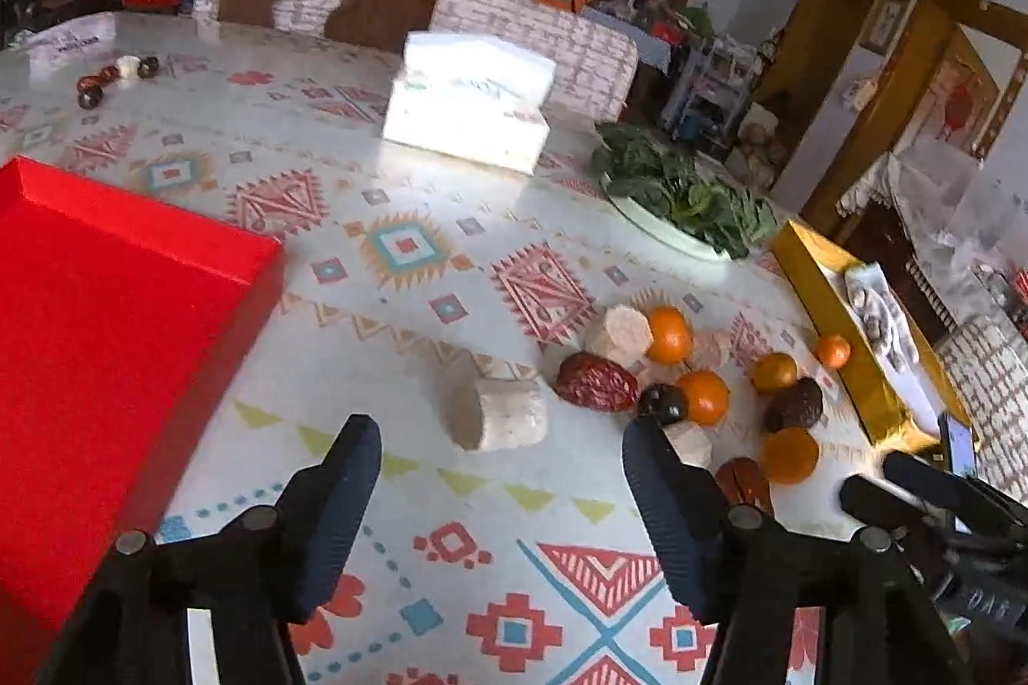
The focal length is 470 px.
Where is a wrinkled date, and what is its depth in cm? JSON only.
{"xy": [596, 383], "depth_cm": 22.8}
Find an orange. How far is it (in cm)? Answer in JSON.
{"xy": [706, 393], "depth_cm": 24.1}
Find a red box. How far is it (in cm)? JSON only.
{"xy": [121, 285], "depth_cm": 18.6}
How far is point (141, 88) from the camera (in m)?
0.341
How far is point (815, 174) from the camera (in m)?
2.439
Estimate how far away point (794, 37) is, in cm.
280.2
